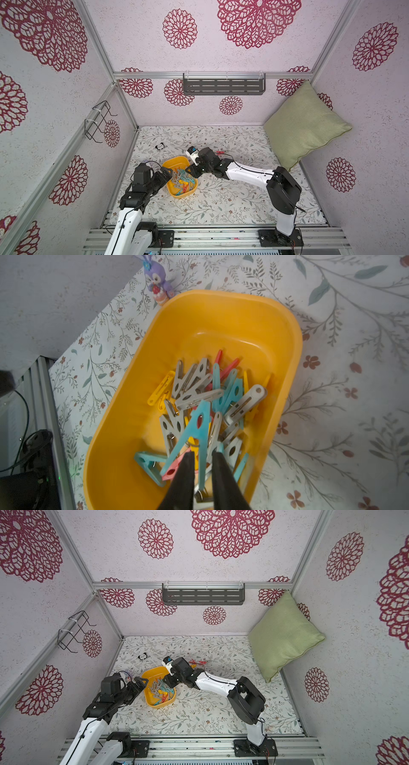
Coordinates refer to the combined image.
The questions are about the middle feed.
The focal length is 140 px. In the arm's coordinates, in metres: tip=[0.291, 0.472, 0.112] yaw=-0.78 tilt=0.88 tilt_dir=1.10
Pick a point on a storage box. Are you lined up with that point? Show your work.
Storage box: pixel (221, 328)
Where the gripper would land, going straight down: (203, 462)
Offset right in the picture ≈ 0.002 m
Offset up in the picture ≈ 0.150 m
Picture right, in the arm's axes = (cos(yaw), sin(yaw)) = (cos(-0.78), sin(-0.78)) = (0.711, -0.703)
Picture up, in the arm's axes = (-sin(yaw), cos(yaw)) = (0.703, 0.711)
Move = offset right × picture right + offset up × picture up = 0.002 × (0.711, -0.703) + 0.150 × (0.703, 0.711) = (0.107, 0.105) m
New position = tip + move = (0.291, 0.472) + (0.107, 0.105) = (0.398, 0.577) m
Distance to move = √(0.107² + 0.105²) = 0.150 m
Lined up (within 0.02 m)? 0.150 ≥ 0.02, so no
